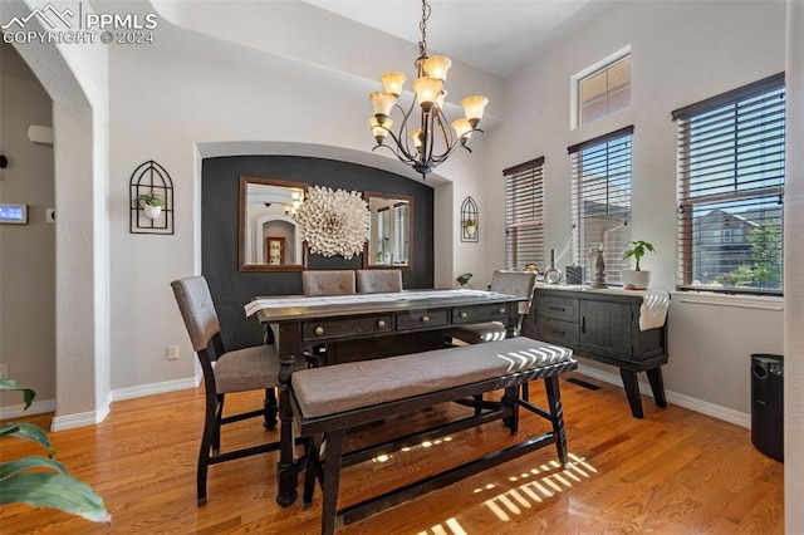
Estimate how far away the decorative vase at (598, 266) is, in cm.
300.0
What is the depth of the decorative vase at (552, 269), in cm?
351.6
